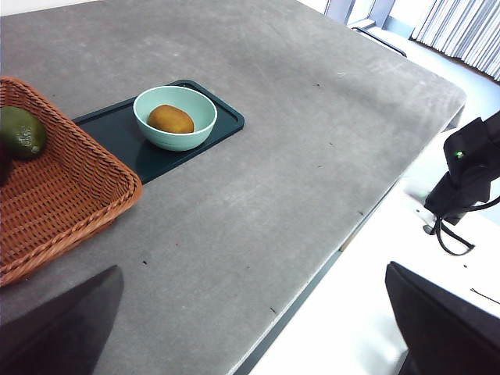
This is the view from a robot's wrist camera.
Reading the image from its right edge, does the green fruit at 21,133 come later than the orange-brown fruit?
Yes.

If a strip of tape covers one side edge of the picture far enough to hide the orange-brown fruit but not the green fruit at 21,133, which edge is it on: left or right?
Right.

